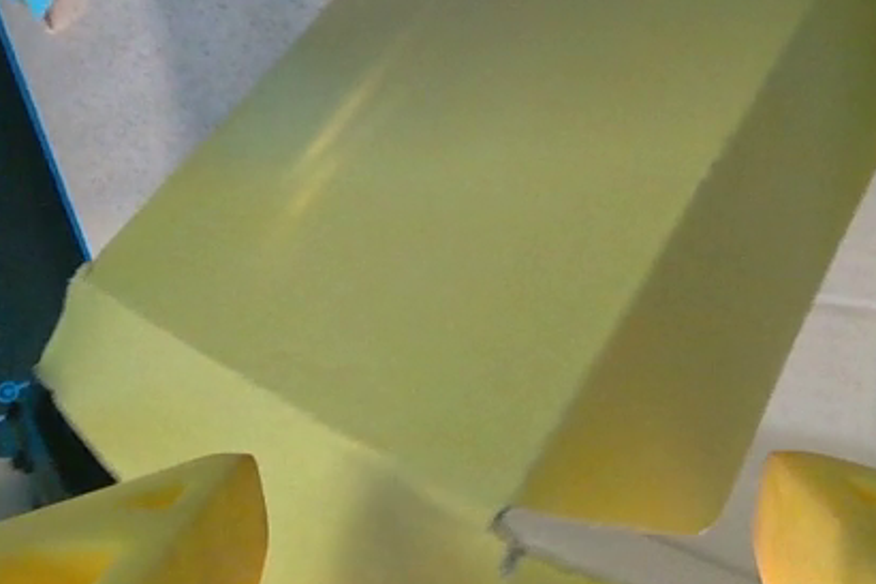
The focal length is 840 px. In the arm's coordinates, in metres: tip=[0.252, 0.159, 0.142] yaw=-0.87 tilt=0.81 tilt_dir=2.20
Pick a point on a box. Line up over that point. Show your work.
Box: at (486, 272)
Spot straight below the gripper: (509, 495)
Offset right in the image ≈ -0.028 m
Offset up in the image ≈ 0.009 m
Image right, in the arm's axes = (cos(yaw), sin(yaw)) = (cos(-0.87), sin(-0.87)) = (0.645, -0.764)
Image up, in the arm's axes = (-sin(yaw), cos(yaw)) = (0.764, 0.645)
Move = offset right × image right + offset up × image up = -0.028 × (0.645, -0.764) + 0.009 × (0.764, 0.645) = (-0.011, 0.027) m
New position = tip + move = (0.252, 0.159) + (-0.011, 0.027) = (0.241, 0.186) m
Length of the move = √((-0.011)² + 0.027²) = 0.029 m
Lined up to begin with (within 0.02 m)? 0.029 ≥ 0.02, so no
